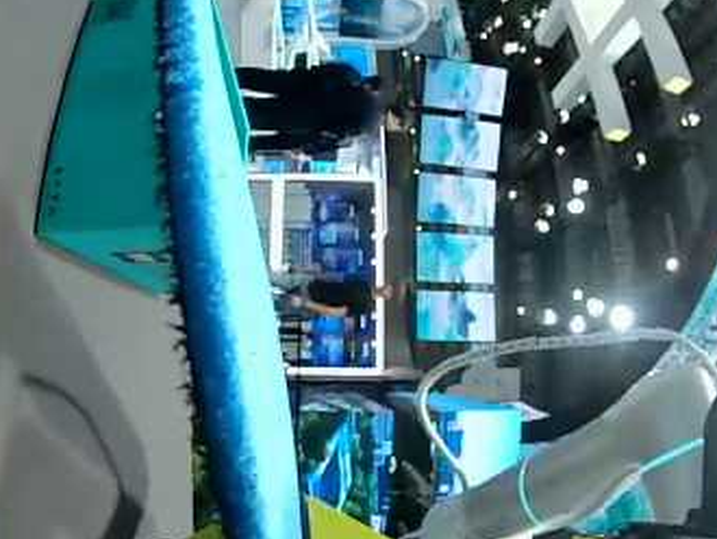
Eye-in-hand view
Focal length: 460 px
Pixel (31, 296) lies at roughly 1 ft from the camera.
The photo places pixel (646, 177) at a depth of 15 ft.
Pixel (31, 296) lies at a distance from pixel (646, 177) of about 19 ft.
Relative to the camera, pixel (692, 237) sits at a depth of 13 ft.
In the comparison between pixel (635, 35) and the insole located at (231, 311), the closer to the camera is the insole located at (231, 311).
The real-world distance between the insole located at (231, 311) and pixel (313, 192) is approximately 22 ft.
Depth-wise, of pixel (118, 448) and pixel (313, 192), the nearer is pixel (118, 448).
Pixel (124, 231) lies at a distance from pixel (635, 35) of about 20 ft.
